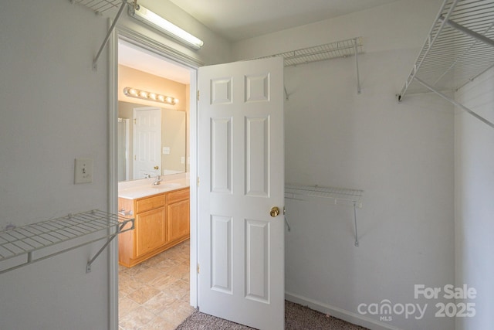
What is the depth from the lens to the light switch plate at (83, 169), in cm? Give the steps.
Opposite edges: (83, 158), (83, 183)
Actual size across the line of sight ≈ 13.3 cm
Size in the image = 183 - 158 = 25 px
Focal length ≈ 220 px
Distance = focal length · actual size / size in the image = 220 · 13.3 / 25 = 117.0 cm
